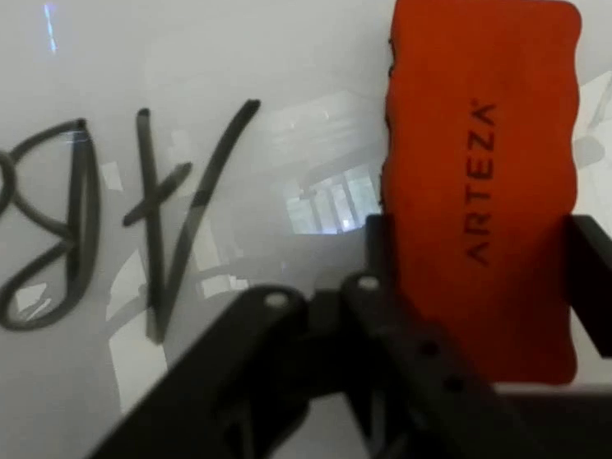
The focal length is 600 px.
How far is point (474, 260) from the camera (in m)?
0.16
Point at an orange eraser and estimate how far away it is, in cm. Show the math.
Location: (486, 158)
Opposite edges: (382, 186), (577, 188)
Size in pixels = √((577 - 382)² + (188 - 186)²) = 195 px
Physical size ≈ 5.3 cm
Distance from the camera = focal length × physical size / size in pixels = 600 × 5.3 / 195 = 16.3 cm
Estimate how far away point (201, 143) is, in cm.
19.8
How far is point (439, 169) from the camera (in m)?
0.16
